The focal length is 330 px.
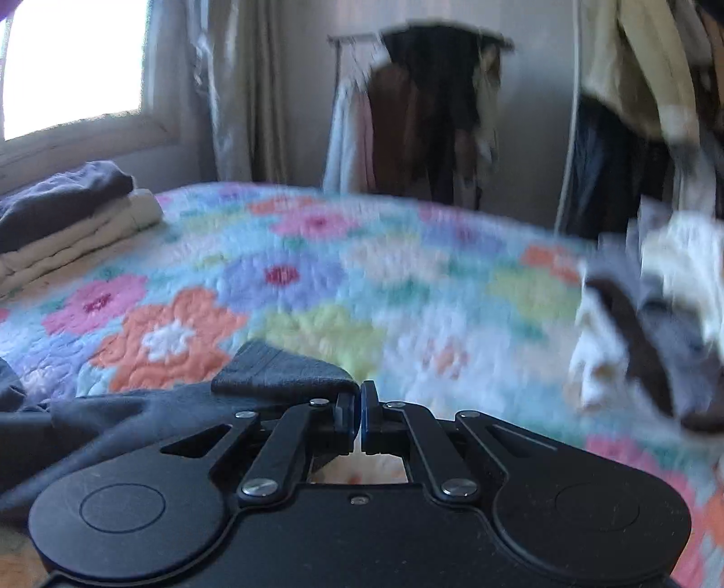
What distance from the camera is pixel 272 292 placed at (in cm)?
36.9

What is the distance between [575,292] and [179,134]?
1.620 meters

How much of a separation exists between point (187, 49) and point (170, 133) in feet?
1.406

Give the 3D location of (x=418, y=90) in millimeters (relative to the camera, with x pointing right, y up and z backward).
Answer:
(185, 692, -869)

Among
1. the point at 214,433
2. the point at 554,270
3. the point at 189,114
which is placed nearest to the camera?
the point at 214,433

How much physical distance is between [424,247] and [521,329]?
233 millimetres

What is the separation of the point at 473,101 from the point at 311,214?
0.640 metres

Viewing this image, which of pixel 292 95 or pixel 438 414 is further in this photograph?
pixel 292 95

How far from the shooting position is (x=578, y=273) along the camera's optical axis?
1.503 ft

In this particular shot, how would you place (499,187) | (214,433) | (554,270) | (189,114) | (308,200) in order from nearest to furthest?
(214,433)
(554,270)
(308,200)
(499,187)
(189,114)

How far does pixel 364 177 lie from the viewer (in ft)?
3.388

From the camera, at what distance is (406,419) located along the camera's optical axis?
0.089 m

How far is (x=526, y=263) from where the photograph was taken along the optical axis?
1.623ft

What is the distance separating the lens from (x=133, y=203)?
54.8cm

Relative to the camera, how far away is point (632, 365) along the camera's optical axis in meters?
0.189

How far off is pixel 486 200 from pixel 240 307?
1043mm

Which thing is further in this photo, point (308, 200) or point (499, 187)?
point (499, 187)

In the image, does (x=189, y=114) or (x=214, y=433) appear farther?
(x=189, y=114)

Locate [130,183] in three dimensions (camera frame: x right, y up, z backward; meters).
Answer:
(-0.447, 0.252, -0.512)

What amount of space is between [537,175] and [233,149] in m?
1.208

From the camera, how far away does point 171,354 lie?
0.876ft

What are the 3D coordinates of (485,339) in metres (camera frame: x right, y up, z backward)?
(0.123, -0.027, -0.312)

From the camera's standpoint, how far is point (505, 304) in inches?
14.78
